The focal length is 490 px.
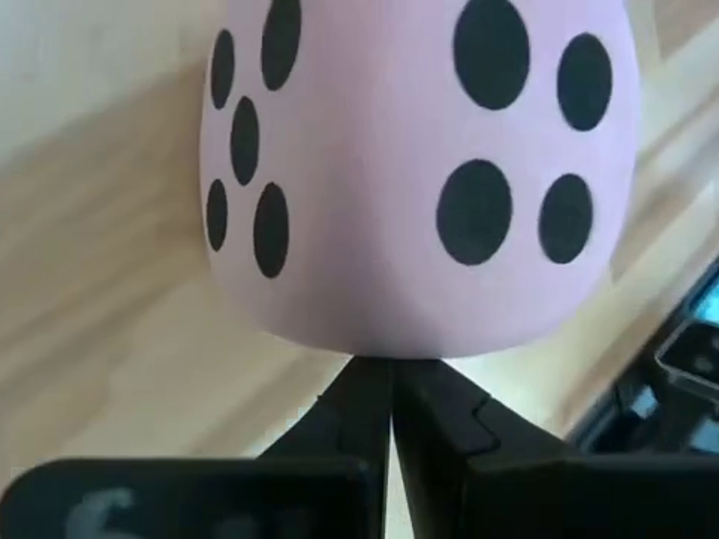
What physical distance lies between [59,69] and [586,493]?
0.434 feet

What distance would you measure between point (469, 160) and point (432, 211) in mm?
10

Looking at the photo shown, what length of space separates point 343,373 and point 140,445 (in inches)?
3.43

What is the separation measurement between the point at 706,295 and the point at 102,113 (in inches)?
14.12

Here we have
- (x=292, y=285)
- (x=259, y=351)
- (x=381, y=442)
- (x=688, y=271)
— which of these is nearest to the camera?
(x=381, y=442)

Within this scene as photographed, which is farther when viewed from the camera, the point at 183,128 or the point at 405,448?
the point at 183,128

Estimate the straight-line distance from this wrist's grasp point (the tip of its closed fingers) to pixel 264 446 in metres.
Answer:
0.075

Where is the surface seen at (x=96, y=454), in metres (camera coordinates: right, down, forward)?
(-0.073, 0.051, 0.131)

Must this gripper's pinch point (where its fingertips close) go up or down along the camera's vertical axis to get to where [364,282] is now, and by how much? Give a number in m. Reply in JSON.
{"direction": "up", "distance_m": 0.018}

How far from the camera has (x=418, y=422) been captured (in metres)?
0.079

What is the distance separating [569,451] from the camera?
0.199 ft

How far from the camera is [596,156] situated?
0.094 meters

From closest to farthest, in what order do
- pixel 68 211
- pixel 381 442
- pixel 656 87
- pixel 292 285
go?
pixel 381 442 → pixel 292 285 → pixel 68 211 → pixel 656 87

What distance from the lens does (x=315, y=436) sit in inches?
2.45

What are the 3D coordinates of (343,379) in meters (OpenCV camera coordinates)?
(-0.003, 0.019, 0.082)

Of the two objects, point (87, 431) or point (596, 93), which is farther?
point (87, 431)

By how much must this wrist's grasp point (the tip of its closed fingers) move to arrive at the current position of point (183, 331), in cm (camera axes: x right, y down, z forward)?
(-5.9, -0.2, 2.9)

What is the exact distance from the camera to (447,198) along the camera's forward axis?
0.077m

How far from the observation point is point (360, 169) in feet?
0.235

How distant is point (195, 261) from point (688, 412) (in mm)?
255

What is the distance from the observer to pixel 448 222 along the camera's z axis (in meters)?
0.078

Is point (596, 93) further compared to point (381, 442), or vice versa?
point (596, 93)

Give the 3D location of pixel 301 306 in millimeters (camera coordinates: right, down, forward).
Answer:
(-10, 6, 86)

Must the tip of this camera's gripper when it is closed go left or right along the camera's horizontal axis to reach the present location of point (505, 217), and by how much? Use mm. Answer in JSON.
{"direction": "right", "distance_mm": 17}

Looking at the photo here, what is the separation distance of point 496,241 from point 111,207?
3.79 inches

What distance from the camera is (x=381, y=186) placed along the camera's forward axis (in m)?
0.072

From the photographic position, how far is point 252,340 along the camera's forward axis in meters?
0.151
